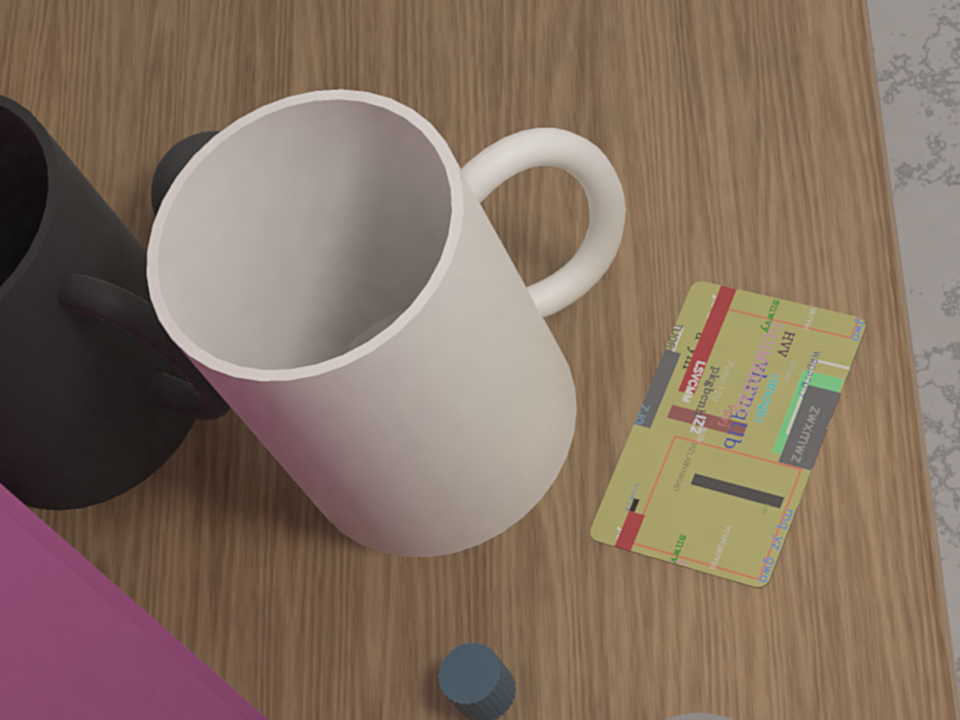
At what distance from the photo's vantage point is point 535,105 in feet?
2.301

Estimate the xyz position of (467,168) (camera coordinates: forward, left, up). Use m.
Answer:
(0.577, 0.003, 0.050)

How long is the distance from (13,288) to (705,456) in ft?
0.645

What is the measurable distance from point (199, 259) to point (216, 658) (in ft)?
0.402

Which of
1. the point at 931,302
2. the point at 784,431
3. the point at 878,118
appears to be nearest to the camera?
the point at 784,431

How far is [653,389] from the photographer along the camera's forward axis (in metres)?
0.641

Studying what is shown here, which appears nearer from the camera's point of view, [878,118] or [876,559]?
[876,559]

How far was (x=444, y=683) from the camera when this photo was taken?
601 mm

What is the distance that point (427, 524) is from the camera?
61.8 centimetres

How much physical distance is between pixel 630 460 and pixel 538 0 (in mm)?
172

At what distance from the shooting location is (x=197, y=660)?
49.1 centimetres

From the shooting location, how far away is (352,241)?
2.099 feet

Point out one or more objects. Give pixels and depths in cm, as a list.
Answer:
- cap [477, 682]: 59.8 cm

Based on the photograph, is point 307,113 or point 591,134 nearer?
point 307,113

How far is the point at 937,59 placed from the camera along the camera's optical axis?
60.56 inches

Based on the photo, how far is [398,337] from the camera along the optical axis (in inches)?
21.32

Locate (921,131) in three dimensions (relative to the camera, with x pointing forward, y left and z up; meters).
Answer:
(1.515, -0.301, 0.156)

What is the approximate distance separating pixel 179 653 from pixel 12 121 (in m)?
0.208
